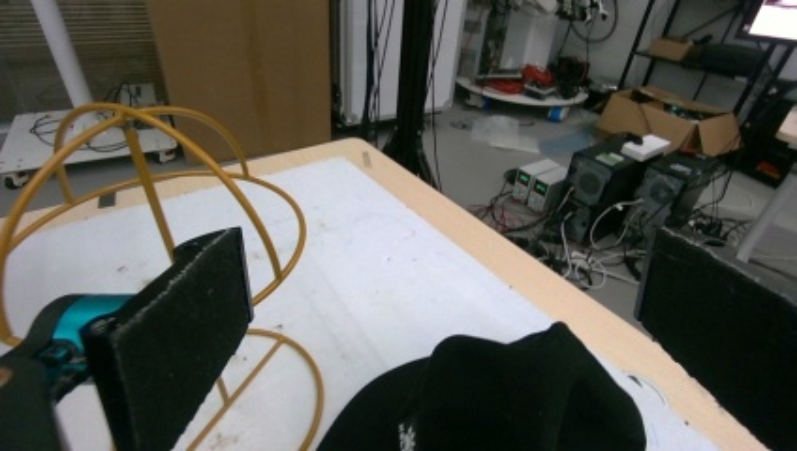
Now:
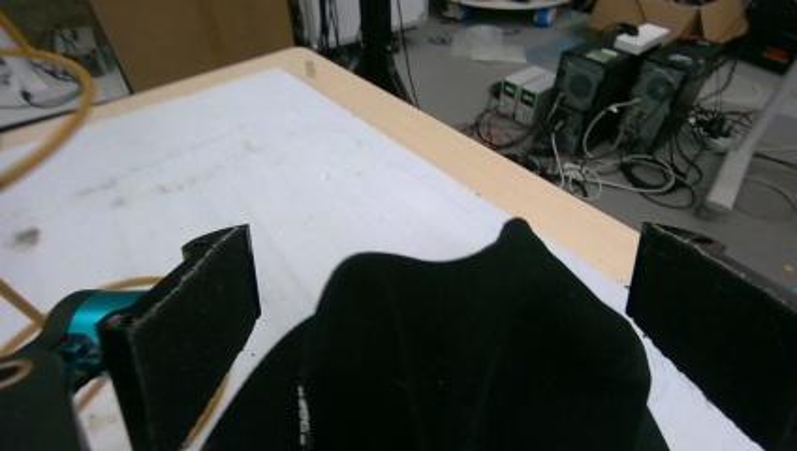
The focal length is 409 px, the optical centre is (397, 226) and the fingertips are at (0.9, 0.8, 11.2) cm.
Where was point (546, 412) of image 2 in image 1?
out of view
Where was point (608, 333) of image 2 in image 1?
[618, 404]
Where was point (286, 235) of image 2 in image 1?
[358, 306]
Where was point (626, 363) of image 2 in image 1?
[630, 425]
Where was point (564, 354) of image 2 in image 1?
[591, 415]
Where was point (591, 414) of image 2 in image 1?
out of view
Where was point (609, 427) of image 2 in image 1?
out of view
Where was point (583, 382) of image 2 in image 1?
[601, 437]
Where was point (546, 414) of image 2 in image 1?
out of view
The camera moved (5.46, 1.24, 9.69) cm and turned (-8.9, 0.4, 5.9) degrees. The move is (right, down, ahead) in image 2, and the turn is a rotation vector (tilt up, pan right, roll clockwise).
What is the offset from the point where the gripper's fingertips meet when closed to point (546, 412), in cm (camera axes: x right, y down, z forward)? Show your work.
Match in image 1: out of view, so can't triangulate
Depth by eye ≈ 14.6 cm
Right of the camera = (x − centre x) × depth / focal length = (546 − 397) × 14.6 / 409 = 5.3 cm
Down from the camera = (y − centre y) × depth / focal length = (412 − 226) × 14.6 / 409 = 6.6 cm
Offset = (right, down, depth) − fingertips = (5.3, 6.6, 14.6) − (0.9, 0.8, 11.2) = (4.4, 5.8, 3.4) cm
Between the fingers? no
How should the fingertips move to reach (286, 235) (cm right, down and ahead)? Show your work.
Match in image 1: (358, 306)
Lens distortion: small
Corrected for the turn = (358, 306) rotated by (8.9, -0.4, -5.9) degrees = (361, 245)
Shift in x = 361 − 286 = 75 px
Pixels from centre = 361 − 397 = -36 px
Depth = (focal length × move right − pixels from centre × move ahead) / shift = (409 × 5.46 − (-36) × 9.69) / 75 = (2233.14 − (-348.84)) / 75 = 2581.98 / 75 = 34.4 cm
Right of the camera = (x − centre x) × depth / focal length = (286 − 397) × 34.4 / 409 = -9.3 cm
Down from the camera = (y − centre y) × depth / focal length = (235 − 226) × 34.4 / 409 = 0.8 cm
Offset = (right, down, depth) − fingertips = (-9.3, 0.8, 34.4) − (0.9, 0.8, 11.2) = (-10.2, 0.0, 23.2) cm
Between the fingers? no
